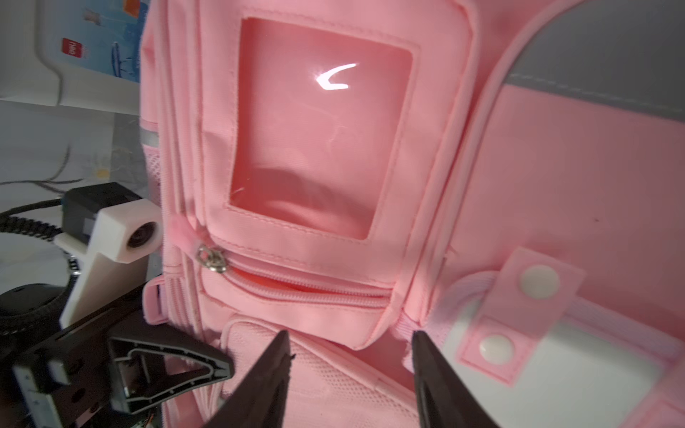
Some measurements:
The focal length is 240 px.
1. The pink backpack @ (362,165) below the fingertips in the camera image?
no
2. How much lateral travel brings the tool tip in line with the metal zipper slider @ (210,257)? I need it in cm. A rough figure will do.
8 centimeters to the left
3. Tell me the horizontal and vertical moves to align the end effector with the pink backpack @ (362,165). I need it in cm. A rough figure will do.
1 centimeter to the right / 6 centimeters up
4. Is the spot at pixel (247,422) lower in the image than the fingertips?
yes
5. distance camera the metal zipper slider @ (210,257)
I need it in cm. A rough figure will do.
about 13 centimeters
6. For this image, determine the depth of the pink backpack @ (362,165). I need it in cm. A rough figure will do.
about 11 centimeters
